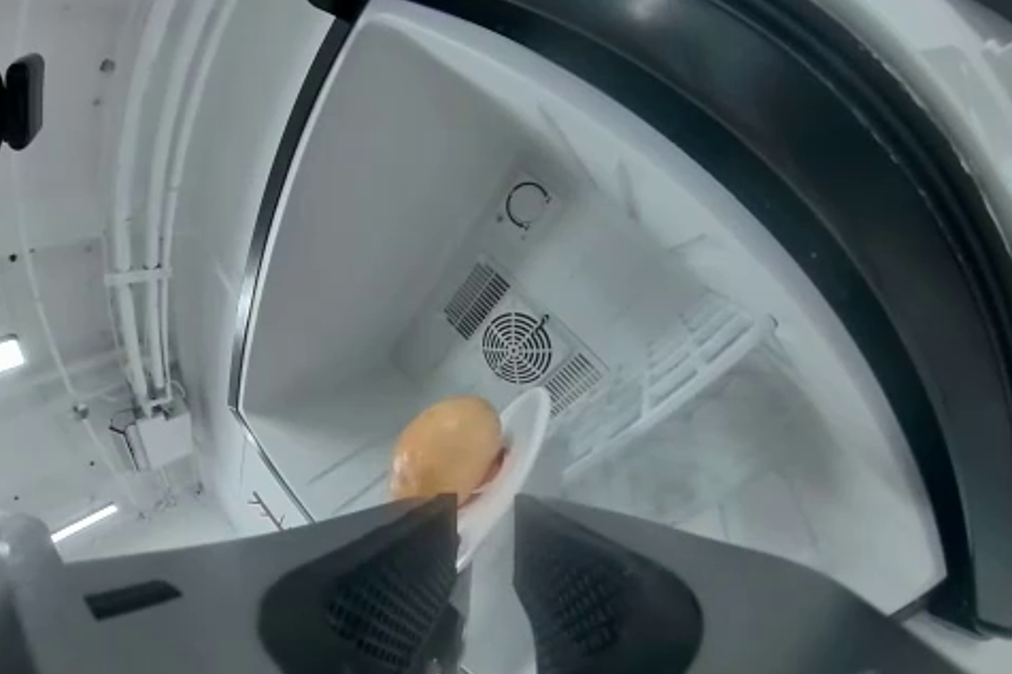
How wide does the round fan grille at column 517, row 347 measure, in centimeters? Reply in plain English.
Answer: The width across the round fan grille at column 517, row 347 works out to 8 cm.
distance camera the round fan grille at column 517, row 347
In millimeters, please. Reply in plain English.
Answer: The distance from the camera to the round fan grille at column 517, row 347 is 353 mm.
